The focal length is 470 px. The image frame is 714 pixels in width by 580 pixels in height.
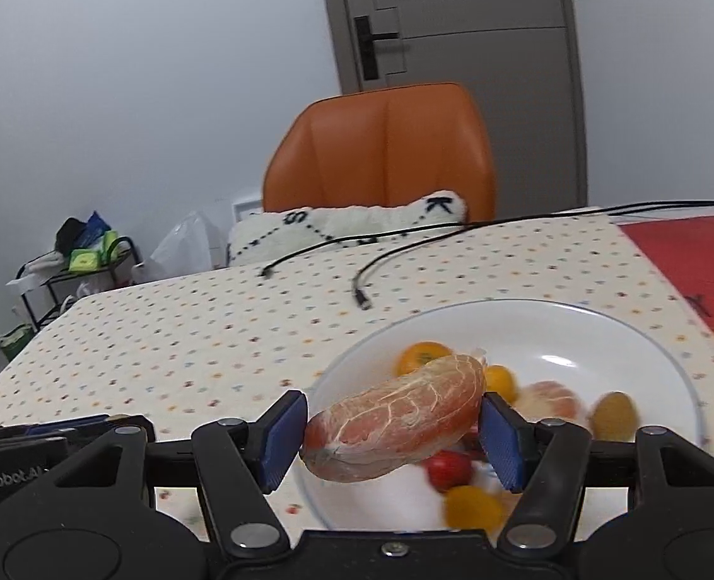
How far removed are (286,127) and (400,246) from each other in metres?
1.312

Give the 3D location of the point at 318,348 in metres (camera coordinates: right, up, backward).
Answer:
(-0.031, -0.047, -0.377)

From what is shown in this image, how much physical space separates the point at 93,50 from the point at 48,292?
1.113m

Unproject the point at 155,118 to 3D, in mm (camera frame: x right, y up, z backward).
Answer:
(-816, 677, -1676)

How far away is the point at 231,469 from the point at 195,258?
65.82 inches

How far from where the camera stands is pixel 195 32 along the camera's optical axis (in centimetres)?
151.9

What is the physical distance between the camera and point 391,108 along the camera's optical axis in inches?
35.14

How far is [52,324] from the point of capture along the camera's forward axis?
0.539m

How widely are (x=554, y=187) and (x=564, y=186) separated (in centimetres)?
4.6

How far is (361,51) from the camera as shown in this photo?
5.010ft

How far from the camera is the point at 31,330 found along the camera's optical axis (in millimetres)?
1875

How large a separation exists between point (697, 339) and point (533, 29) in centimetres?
157.4

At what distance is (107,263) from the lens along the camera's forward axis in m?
1.727

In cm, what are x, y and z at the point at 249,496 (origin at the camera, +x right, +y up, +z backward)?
(-1.7, -3.2, -6.8)

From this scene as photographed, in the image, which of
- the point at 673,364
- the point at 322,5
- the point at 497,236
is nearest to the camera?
the point at 673,364

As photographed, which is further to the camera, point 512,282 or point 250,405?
point 512,282

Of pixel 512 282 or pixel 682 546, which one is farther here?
pixel 512 282

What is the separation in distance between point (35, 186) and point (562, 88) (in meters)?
2.325

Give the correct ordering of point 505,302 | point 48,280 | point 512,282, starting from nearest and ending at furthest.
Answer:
point 505,302
point 512,282
point 48,280

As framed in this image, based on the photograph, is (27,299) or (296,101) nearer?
(296,101)

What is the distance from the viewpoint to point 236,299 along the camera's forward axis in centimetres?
49.8

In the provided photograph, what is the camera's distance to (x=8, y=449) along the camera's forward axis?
113mm

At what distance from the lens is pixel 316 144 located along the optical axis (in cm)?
93.5
